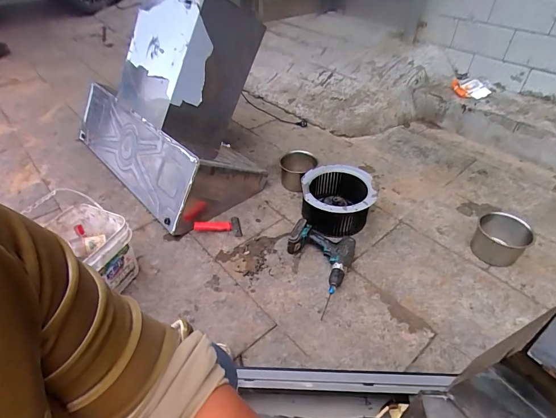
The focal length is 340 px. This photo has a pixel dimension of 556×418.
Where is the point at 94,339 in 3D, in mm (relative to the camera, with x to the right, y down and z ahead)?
(-132, 93, 241)

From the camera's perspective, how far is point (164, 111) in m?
1.233

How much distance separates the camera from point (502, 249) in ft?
3.441

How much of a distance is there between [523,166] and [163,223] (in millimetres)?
1589

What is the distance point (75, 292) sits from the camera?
0.770 feet

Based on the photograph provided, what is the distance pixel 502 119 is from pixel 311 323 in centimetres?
141.2

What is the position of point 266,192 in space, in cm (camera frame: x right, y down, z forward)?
(-4.6, -6.5, 134.1)

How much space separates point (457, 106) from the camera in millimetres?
1731

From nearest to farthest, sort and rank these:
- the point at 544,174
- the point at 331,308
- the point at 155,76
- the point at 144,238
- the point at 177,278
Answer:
the point at 331,308 → the point at 177,278 → the point at 144,238 → the point at 155,76 → the point at 544,174

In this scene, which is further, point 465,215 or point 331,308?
point 465,215

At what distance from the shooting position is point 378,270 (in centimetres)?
105.0

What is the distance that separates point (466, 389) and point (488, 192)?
4.184ft

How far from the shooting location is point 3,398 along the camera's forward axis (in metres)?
0.184

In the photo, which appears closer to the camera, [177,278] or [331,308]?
[331,308]

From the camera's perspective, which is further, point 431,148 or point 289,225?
point 431,148

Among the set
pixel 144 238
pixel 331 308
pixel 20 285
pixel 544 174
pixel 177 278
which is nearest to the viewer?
pixel 20 285

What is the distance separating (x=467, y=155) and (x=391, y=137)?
1.180 ft

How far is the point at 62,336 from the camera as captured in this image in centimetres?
22.2

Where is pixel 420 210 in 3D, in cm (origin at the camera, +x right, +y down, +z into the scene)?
(54.0, 0.8, 126.9)

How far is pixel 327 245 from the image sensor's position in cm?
106.8

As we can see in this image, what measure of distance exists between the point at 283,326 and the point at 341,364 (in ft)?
0.575

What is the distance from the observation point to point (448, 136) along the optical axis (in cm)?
171.1

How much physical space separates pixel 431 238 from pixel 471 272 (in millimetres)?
166
